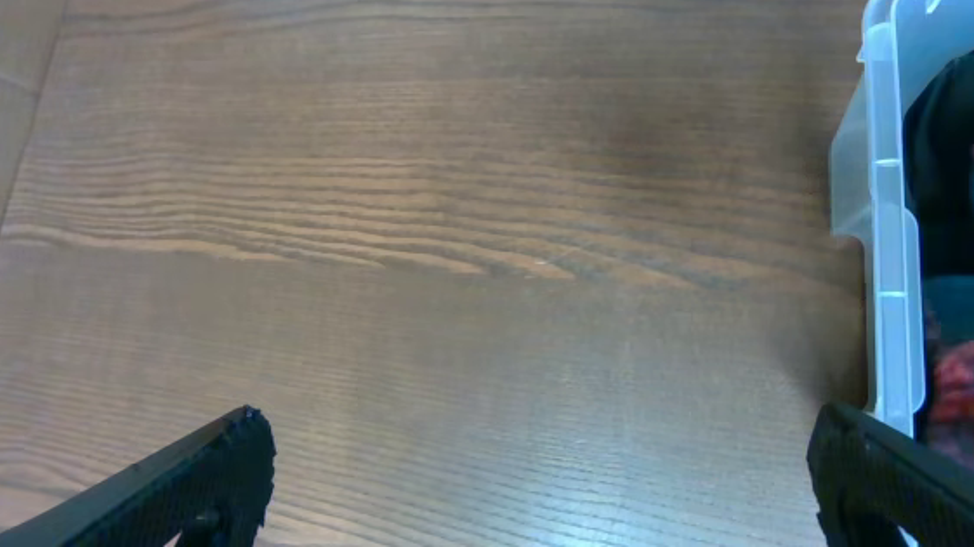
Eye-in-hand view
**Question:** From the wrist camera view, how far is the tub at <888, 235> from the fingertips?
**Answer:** 17.7cm.

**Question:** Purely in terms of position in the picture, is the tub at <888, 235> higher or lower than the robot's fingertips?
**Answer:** Higher.

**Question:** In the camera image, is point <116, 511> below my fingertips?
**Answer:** Yes.

